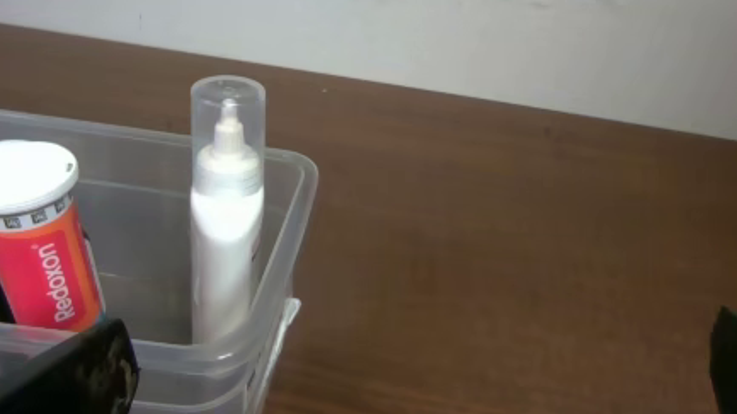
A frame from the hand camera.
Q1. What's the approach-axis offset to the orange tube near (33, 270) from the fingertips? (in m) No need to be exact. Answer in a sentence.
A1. Along the tool axis, the orange tube near (33, 270) sits beyond the tool tip by 0.08 meters.

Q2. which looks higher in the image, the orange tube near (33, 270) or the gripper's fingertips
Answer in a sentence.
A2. In the image, the orange tube near (33, 270) appears higher than the gripper's fingertips.

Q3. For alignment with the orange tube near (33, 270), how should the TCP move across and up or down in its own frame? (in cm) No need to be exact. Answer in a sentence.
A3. In the end effector's frame, pointing the fingers straight at the orange tube near (33, 270) calls for a shift of 12 centimeters to the left and 4 centimeters down.

